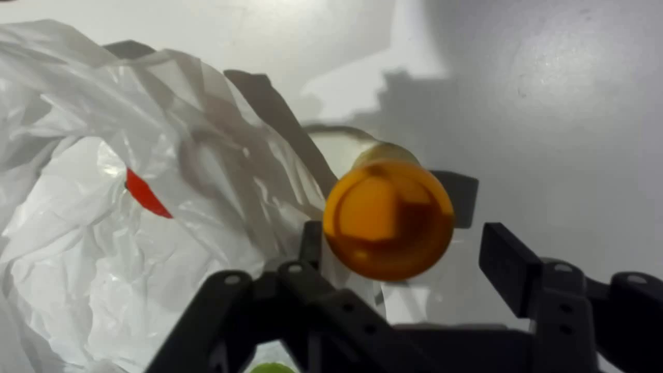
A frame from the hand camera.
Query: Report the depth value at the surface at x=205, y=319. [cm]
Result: 9.6 cm
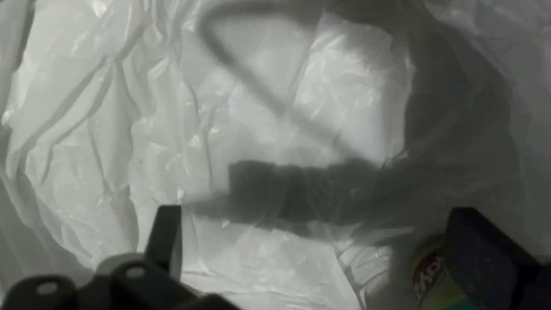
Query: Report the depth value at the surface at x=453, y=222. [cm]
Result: 16.2 cm
